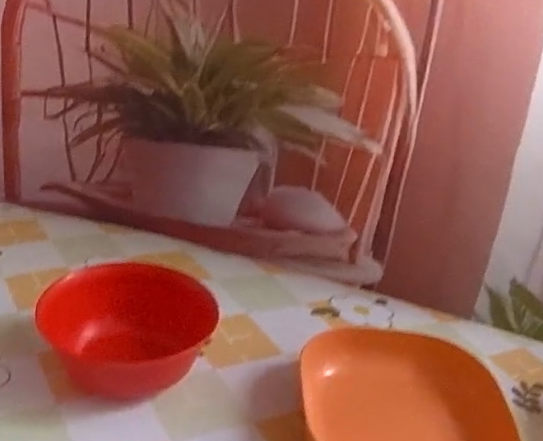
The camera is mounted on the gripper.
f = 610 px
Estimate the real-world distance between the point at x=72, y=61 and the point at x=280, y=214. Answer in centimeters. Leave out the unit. 26.4
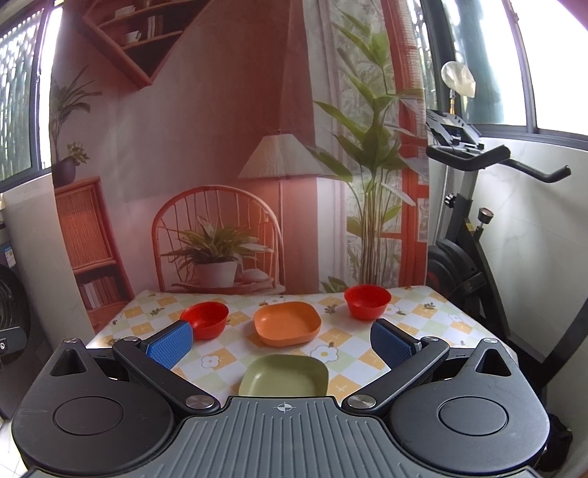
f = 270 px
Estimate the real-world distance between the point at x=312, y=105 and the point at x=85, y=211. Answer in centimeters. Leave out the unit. 78.1
